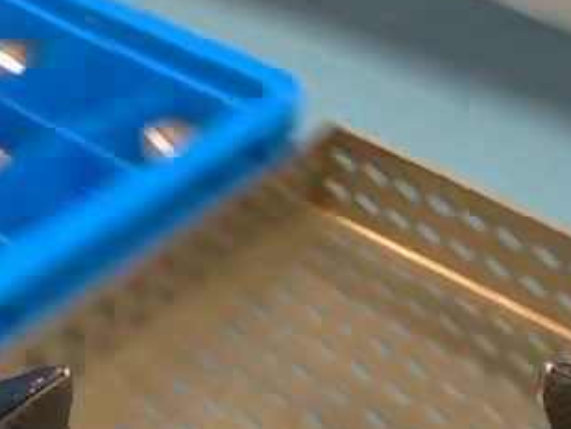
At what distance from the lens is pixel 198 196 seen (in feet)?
0.900

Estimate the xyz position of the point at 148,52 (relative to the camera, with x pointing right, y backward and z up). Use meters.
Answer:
(-0.063, -0.340, 0.073)

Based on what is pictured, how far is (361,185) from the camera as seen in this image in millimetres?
331

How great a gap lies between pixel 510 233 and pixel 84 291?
6.80 inches

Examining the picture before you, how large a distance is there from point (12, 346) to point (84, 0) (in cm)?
20.6

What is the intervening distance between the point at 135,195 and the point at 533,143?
10.91 inches

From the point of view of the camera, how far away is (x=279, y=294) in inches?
11.71

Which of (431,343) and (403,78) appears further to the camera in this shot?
(403,78)

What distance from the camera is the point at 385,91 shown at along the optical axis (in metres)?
0.463

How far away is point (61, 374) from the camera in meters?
0.095

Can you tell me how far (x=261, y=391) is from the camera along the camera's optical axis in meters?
0.257

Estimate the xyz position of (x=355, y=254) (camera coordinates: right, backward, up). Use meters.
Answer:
(0.030, -0.325, -0.018)

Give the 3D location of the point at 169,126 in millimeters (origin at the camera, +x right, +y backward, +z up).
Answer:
(-50, -316, 37)

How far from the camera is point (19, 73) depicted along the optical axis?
0.330 metres

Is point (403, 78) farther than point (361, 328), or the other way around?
point (403, 78)

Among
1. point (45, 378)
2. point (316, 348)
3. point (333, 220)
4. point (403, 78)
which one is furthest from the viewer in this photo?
point (403, 78)

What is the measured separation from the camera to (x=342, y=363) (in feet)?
0.902

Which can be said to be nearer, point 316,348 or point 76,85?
point 316,348

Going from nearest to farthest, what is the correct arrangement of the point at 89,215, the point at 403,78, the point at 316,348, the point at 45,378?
1. the point at 45,378
2. the point at 89,215
3. the point at 316,348
4. the point at 403,78

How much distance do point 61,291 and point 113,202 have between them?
3.4 cm

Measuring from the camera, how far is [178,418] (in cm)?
24.1

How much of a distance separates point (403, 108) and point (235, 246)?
0.639 ft

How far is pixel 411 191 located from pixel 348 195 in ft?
0.098
